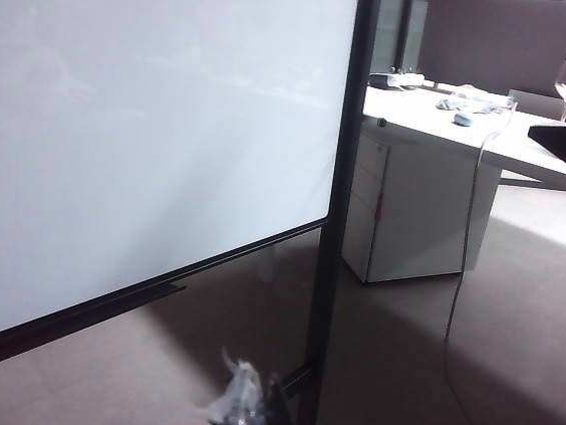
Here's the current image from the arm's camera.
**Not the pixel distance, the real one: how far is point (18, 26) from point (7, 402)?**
About 49.3 in

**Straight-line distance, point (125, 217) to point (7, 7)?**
About 8.9 in

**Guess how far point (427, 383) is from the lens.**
About 56.4 in

